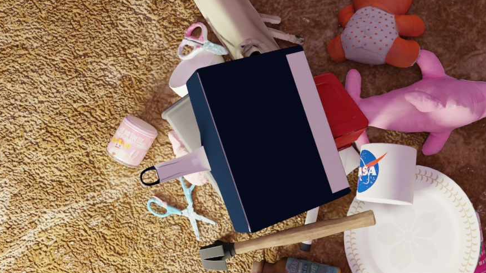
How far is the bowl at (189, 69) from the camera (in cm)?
91.1
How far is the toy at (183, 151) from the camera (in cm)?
91.6
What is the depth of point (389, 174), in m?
0.817
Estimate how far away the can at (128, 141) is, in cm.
93.6
